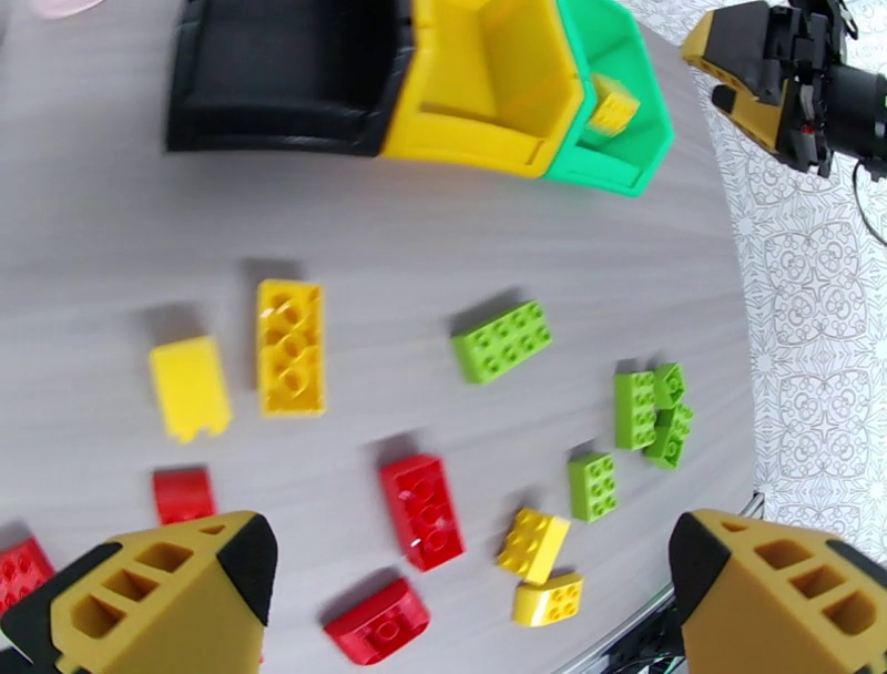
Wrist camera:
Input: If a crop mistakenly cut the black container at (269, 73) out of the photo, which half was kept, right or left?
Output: Right.
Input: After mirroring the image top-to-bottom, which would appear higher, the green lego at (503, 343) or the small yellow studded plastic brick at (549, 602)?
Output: The small yellow studded plastic brick.
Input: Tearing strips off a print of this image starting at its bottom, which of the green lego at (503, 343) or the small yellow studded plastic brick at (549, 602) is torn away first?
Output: The small yellow studded plastic brick.
